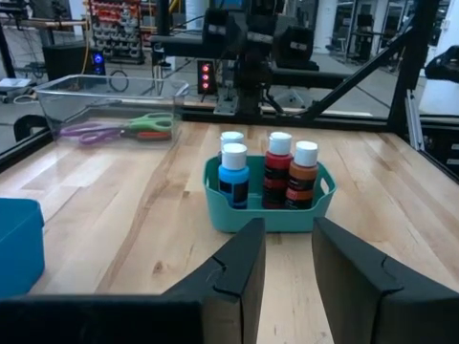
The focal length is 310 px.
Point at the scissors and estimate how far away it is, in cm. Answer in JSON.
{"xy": [147, 128], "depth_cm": 55.8}
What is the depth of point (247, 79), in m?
0.69
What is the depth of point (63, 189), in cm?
42.4
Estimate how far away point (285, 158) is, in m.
0.38
